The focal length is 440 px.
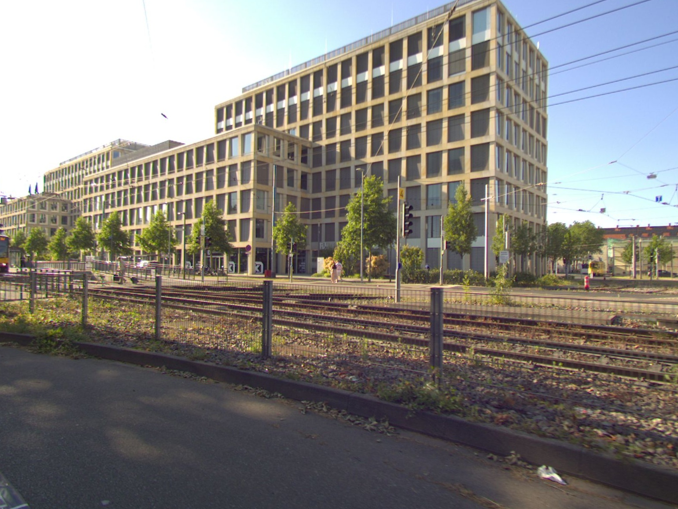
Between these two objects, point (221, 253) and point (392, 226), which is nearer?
point (392, 226)

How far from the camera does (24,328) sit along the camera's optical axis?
7.82 meters

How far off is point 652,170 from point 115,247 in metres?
67.8

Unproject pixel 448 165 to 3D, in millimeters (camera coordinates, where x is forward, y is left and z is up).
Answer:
(51095, -12727, 10084)

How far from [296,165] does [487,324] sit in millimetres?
55058

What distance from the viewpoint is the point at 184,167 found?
67358 mm

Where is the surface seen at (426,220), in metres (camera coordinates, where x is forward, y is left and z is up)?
(52.83, -10.49, 3.96)

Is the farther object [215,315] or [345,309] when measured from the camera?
[345,309]

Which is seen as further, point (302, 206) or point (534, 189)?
point (302, 206)

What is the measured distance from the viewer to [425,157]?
5289cm

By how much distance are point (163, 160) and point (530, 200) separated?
56637 mm

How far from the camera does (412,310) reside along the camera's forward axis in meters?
13.2

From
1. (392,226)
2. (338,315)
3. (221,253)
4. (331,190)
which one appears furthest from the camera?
(331,190)

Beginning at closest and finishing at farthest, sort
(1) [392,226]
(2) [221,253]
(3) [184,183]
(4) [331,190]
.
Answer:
(1) [392,226] → (2) [221,253] → (4) [331,190] → (3) [184,183]

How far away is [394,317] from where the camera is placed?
11.8 m

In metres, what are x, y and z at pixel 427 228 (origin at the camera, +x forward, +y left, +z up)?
(52.68, -10.50, 2.97)

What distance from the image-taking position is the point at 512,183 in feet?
170

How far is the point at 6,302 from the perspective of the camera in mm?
11175

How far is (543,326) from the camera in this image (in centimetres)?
948

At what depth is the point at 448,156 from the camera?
51.2 meters

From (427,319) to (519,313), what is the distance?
8.85 feet

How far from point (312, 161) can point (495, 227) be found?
95.7ft

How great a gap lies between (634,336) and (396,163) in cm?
4909
